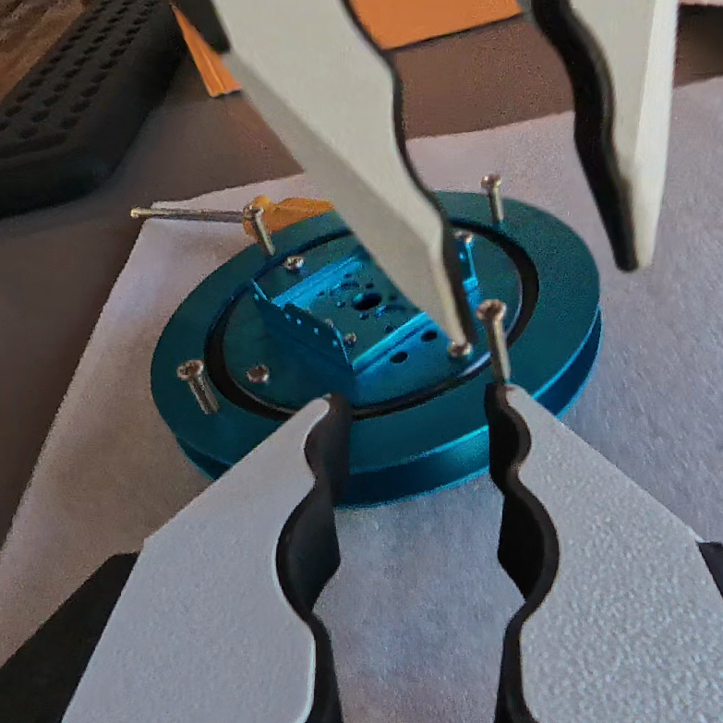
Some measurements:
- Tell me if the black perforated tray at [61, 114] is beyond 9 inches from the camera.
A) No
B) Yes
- B) Yes
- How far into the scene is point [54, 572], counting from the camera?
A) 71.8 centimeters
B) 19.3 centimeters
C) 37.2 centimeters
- B) 19.3 centimeters
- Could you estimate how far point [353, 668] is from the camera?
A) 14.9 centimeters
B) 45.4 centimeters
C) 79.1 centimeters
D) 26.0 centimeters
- A) 14.9 centimeters
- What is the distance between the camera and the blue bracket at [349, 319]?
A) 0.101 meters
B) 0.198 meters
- B) 0.198 meters
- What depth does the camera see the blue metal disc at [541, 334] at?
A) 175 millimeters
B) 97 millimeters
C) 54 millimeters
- A) 175 millimeters
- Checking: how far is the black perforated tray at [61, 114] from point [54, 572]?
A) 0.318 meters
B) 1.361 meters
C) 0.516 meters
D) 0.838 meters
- A) 0.318 meters
